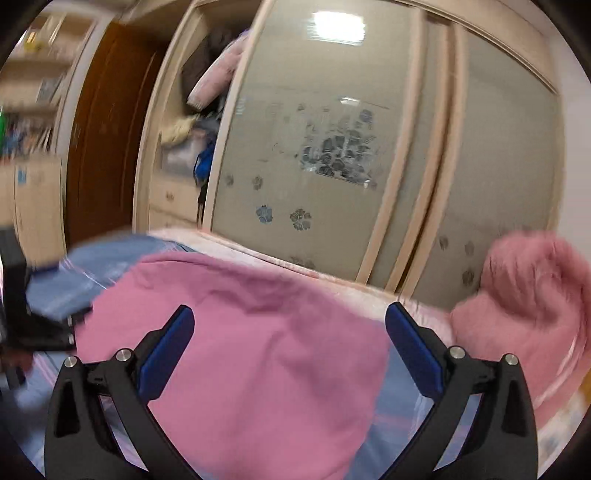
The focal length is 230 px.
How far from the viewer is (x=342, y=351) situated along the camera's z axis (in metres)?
0.288

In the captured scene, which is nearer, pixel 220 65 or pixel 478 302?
pixel 478 302

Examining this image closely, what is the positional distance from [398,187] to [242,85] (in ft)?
2.737

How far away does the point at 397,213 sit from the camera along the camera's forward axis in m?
0.868

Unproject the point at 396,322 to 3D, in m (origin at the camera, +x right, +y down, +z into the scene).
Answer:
(0.051, 0.040, 0.099)

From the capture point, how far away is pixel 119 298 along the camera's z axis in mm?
332

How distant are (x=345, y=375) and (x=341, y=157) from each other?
79.2cm

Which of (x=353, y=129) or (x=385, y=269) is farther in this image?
(x=385, y=269)

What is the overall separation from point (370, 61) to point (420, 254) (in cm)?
86.6

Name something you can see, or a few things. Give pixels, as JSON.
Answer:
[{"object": "bunched salmon-pink quilt", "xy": [528, 307]}, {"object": "blue bedsheet", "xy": [85, 273]}]

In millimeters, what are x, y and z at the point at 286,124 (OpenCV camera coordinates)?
(-25, -490, 873)

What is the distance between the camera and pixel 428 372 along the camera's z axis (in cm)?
6.3

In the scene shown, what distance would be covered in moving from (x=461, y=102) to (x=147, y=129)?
5.353 feet

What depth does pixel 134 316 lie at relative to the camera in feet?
0.999

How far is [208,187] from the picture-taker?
3.337ft

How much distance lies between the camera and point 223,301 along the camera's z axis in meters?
0.377

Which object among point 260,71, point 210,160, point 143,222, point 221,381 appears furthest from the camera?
point 143,222

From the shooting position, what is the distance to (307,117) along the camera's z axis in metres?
0.844
